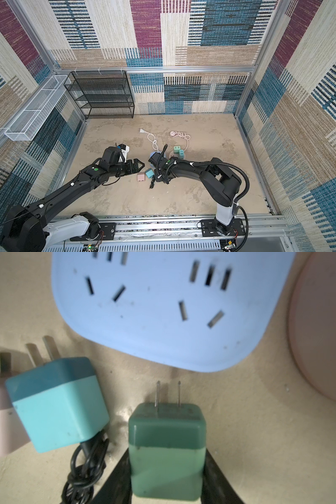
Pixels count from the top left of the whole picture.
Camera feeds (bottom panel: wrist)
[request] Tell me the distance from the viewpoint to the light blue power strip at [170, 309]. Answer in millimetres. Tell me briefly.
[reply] 59 mm or so.
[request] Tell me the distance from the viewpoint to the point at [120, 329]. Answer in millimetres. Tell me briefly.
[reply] 62 mm or so.
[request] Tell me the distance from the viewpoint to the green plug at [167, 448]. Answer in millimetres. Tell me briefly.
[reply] 71 mm or so.
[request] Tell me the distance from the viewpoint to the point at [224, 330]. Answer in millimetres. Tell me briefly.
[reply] 58 mm or so.
